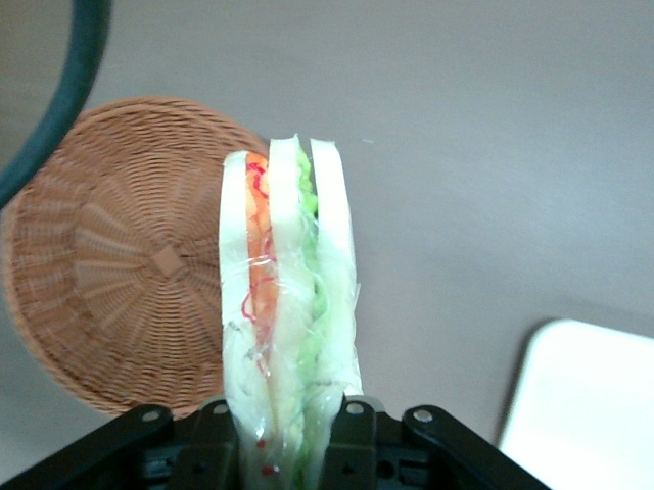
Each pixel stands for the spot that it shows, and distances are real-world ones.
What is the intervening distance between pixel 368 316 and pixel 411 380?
0.245ft

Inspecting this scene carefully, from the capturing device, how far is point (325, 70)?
37.2cm

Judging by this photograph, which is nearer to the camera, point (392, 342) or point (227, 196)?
point (227, 196)

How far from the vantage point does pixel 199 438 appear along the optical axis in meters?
0.099

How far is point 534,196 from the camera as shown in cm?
36.0

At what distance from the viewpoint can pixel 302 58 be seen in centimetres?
37.3

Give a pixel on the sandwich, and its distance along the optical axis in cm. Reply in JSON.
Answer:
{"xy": [287, 307], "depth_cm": 13.0}

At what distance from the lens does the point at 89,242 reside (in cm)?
39.6

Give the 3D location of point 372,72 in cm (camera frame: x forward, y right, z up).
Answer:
(36.7, 4.0, 16.5)

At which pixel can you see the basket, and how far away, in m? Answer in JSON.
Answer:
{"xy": [113, 277], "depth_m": 0.396}

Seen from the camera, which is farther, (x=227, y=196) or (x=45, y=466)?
(x=227, y=196)

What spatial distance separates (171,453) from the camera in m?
0.103

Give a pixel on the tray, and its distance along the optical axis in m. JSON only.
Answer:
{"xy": [588, 409], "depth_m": 0.366}

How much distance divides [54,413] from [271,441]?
1.448 ft

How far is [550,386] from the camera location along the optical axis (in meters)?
0.367

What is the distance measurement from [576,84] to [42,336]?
0.542 meters

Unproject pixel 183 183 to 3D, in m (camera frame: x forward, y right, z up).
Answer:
(0.379, -0.140, 0.064)

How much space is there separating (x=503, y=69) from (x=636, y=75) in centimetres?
11.1

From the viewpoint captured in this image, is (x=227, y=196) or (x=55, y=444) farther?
(x=55, y=444)

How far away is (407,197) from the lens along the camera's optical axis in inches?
14.67
